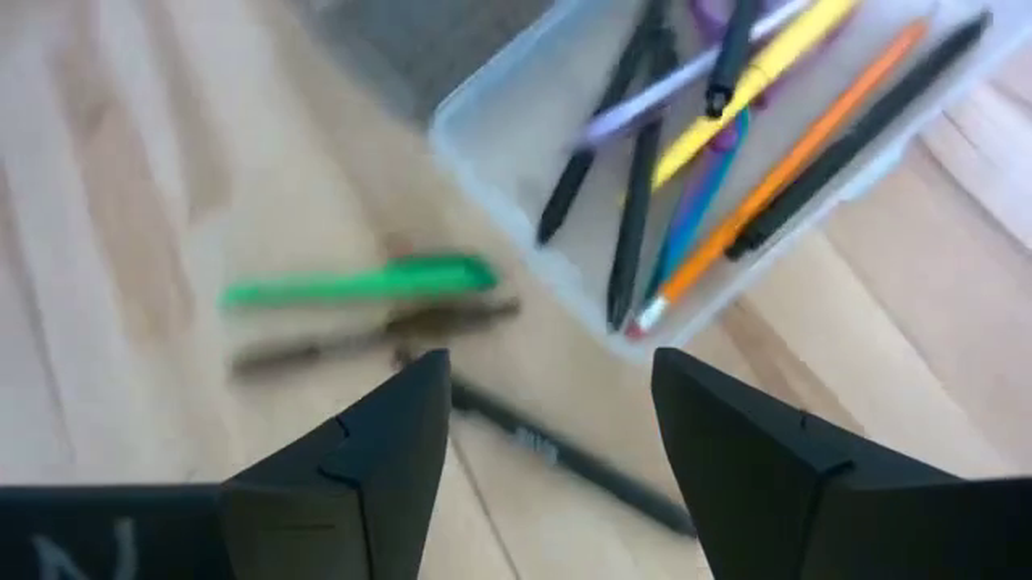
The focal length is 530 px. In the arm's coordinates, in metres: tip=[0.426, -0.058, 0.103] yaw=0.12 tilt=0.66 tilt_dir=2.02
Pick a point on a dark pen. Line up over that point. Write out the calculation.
Dark pen: pixel (568, 456)
Spot straight below the gripper: (607, 403)
Error right in the picture ≈ -0.016 m
Error up in the picture ≈ -0.021 m
Picture right, in the arm's axes = (cos(yaw), sin(yaw)) = (cos(0.12), sin(0.12)) = (0.993, 0.120)
Picture up, in the arm's axes = (-sin(yaw), cos(yaw)) = (-0.120, 0.993)
Move = error right × picture right + error up × picture up = -0.016 × (0.993, 0.120) + (-0.021) × (-0.120, 0.993) = (-0.013, -0.023) m
New position = tip + move = (0.426, -0.058) + (-0.013, -0.023) = (0.413, -0.081) m
Distance to move = √((-0.013)² + (-0.023)²) = 0.026 m
Lined up before the move (within 0.02 m)? 0.026 ≥ 0.02, so no
